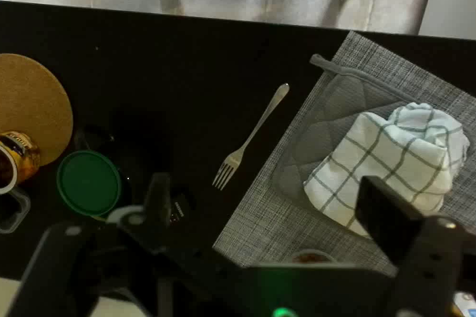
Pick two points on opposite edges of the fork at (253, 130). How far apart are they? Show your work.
True size ≈ 18.7 cm
Endpoints: (215, 187), (285, 83)
Size in pixels = √((285 - 215)² + (187 - 83)²) = 125 px
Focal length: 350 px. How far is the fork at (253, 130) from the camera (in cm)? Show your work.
Distance from the camera = focal length × true size / size in pixels = 350 × 18.7 / 125 = 52.4 cm
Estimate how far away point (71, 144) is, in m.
0.566
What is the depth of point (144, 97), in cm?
51.8
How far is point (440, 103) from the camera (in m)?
0.450
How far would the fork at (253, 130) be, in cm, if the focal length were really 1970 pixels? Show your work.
Distance from the camera = focal length × true size / size in pixels = 1970 × 18.7 / 125 = 294.7 cm
